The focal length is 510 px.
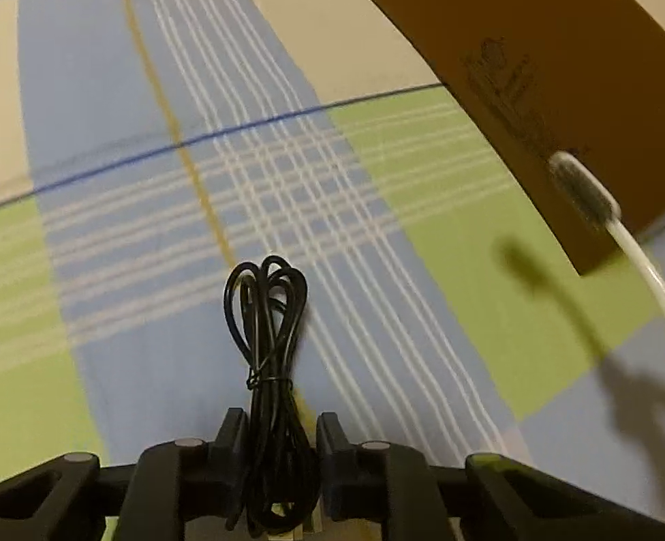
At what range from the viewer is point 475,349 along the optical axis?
20.1cm

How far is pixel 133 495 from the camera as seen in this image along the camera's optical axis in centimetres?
7.6

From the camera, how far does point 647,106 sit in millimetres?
166

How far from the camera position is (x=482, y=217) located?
0.235 meters

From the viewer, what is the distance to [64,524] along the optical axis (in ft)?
0.214

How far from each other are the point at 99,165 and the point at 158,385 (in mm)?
103

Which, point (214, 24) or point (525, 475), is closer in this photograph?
point (525, 475)

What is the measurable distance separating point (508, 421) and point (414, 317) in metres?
0.058

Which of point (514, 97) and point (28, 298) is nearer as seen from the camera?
point (28, 298)

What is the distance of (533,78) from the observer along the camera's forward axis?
21.6 cm

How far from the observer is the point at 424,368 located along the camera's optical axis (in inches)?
7.58

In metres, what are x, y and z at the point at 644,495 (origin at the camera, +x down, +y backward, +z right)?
(0.100, -0.186, 0.148)

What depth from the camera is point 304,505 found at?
0.442ft

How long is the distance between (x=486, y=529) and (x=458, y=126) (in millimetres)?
225

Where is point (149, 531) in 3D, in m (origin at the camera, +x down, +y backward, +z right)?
(0.038, -0.064, -0.026)
